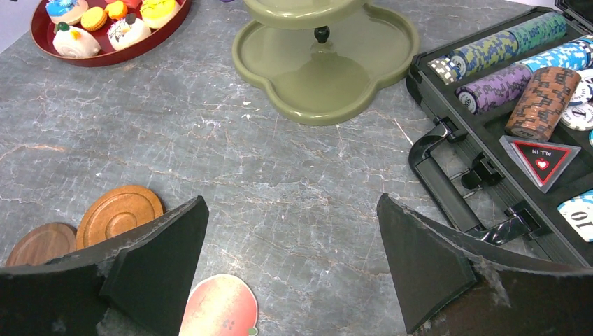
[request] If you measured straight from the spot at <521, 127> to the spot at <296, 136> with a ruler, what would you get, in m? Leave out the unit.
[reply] 0.250
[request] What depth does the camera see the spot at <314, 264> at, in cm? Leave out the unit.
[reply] 33.0
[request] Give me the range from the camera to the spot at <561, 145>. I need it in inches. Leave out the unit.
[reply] 12.1
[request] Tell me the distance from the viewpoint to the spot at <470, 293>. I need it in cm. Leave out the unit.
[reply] 7.2
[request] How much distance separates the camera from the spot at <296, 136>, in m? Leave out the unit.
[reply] 0.406
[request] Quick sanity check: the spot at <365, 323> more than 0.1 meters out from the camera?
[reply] Yes.
